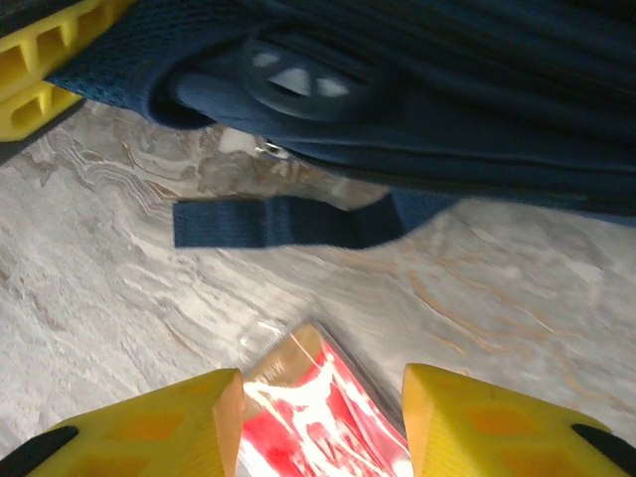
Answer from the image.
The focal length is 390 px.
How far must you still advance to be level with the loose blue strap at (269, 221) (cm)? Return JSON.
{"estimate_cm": 9.5}
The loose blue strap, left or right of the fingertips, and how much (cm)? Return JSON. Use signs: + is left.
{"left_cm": 2.3}
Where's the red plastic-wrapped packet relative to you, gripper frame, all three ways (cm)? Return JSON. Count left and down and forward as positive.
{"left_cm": 0.1, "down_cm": 8.2, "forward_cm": 6.4}
